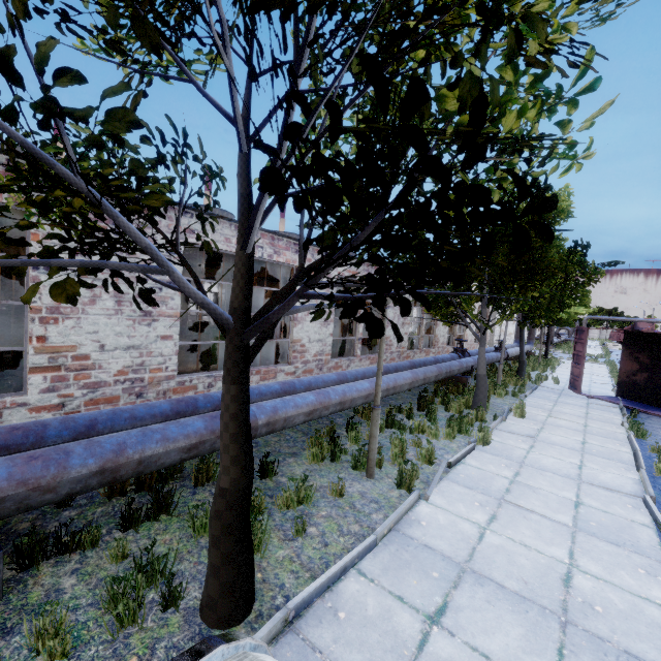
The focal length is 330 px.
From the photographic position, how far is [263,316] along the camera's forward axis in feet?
10.8

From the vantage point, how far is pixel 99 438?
12.7 feet

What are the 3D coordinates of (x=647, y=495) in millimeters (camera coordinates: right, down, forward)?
(5680, 2956, 5930)

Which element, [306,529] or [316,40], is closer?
[316,40]

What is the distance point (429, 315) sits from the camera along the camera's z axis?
2709cm

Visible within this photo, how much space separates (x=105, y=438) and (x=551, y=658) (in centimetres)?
504

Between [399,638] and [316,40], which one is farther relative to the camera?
[399,638]

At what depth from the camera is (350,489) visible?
18.4 feet

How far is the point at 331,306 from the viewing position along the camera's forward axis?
429cm

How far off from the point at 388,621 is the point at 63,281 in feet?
13.7

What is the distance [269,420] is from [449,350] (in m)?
18.9

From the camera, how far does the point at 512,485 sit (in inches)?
240

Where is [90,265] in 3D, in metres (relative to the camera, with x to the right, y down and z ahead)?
(-1.79, -0.48, 2.47)

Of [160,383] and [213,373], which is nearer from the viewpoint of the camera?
[160,383]

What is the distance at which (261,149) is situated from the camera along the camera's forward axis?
2.37 metres

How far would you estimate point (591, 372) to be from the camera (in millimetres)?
23531

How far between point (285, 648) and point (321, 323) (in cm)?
915

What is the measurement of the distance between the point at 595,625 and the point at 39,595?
220 inches

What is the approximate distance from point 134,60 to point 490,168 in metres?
3.89

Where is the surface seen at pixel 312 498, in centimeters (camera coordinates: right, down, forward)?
(-27, 249, 491)

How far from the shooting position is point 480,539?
4.58 metres

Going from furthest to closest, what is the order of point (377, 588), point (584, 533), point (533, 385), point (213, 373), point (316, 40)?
point (533, 385), point (213, 373), point (584, 533), point (377, 588), point (316, 40)

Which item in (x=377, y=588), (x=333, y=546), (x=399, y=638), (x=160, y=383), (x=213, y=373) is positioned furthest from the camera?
(x=213, y=373)
